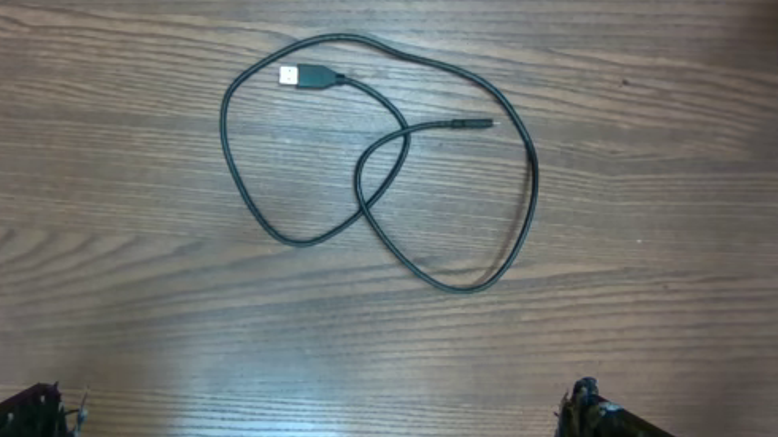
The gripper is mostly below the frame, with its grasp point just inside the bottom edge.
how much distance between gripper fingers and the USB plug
Estimated at 31 cm.
